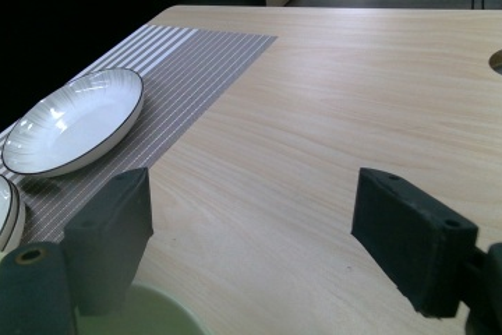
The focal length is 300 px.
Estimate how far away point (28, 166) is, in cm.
33.9
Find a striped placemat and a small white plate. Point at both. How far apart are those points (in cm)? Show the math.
Striped placemat: pixel (187, 60), depth ≈ 42.7 cm
Small white plate: pixel (77, 123), depth ≈ 40.3 cm
Difference across the image ≈ 17.1 cm
Depth difference = 42.7 - 40.3 = 2.4 cm
Straight-line distance = √(difference across the image² + depth difference²) = √(17.1² + 2.4²) = 17.3 cm
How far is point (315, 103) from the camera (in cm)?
29.4
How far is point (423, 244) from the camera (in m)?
0.069
